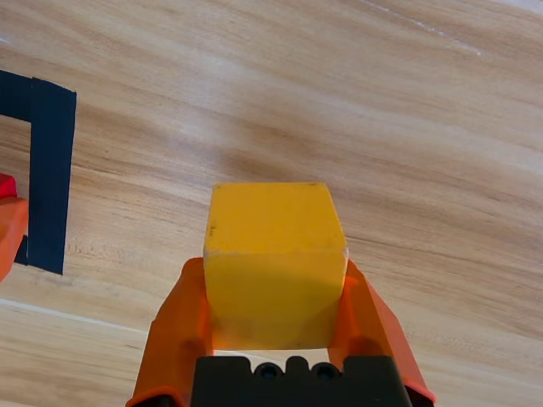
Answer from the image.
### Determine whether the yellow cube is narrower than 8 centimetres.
Yes

